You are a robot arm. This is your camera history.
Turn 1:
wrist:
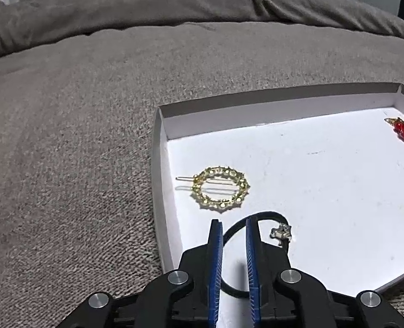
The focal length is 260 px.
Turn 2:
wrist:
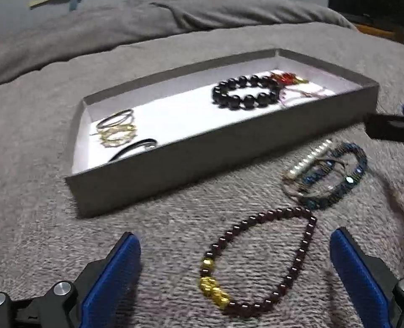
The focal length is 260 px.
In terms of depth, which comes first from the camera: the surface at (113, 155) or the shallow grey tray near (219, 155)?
The shallow grey tray near (219, 155).
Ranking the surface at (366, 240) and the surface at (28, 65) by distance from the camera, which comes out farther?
The surface at (28, 65).
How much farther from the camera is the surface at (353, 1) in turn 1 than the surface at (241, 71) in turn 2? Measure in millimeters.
301 mm.
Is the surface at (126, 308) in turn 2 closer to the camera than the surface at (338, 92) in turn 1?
Yes.
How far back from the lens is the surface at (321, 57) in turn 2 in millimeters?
429 mm.
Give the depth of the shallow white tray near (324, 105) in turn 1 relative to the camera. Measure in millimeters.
245 mm.
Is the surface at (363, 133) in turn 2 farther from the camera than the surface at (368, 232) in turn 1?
Yes.
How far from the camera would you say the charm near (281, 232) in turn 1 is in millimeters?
149 mm.
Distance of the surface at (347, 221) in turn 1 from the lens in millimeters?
150 mm.
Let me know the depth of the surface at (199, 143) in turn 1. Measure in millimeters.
227 mm.
